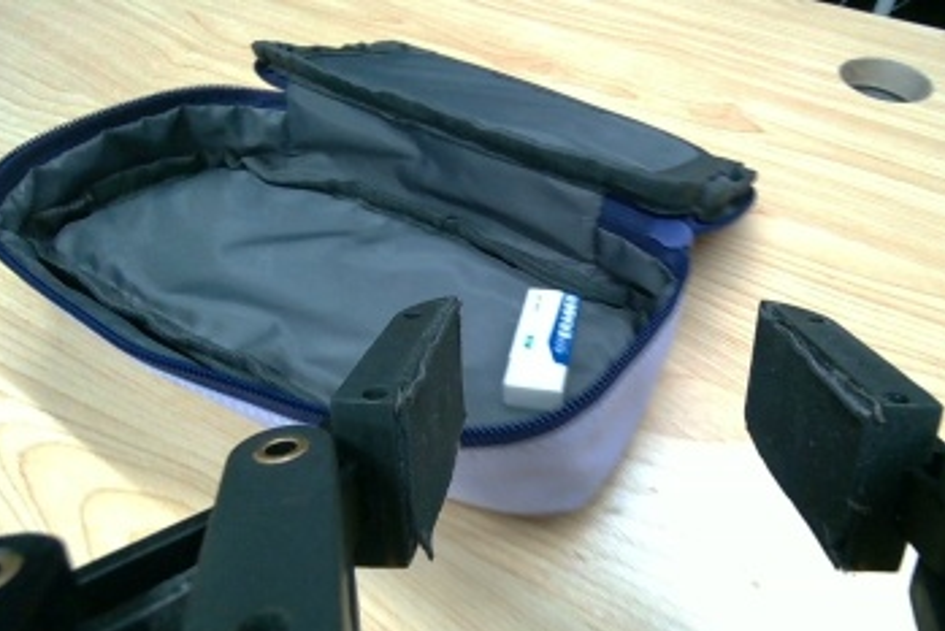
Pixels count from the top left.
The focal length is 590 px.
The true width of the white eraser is 0.017 m.
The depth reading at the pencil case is 0.230 m.
